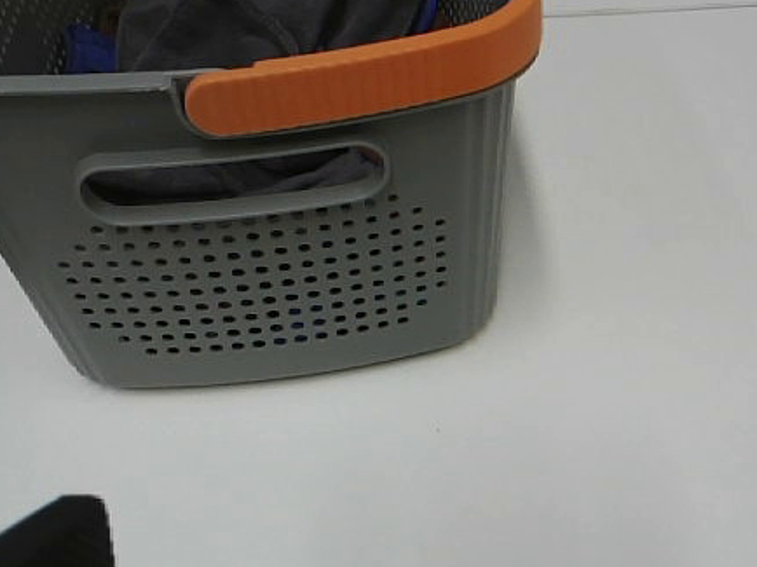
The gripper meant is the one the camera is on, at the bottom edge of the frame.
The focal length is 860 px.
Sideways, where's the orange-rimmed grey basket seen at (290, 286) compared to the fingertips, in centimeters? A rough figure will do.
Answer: Roughly 7 centimeters left for the orange-rimmed grey basket seen at (290, 286).
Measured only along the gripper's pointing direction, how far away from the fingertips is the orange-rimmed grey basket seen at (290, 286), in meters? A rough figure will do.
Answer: About 0.27 meters, forward only.
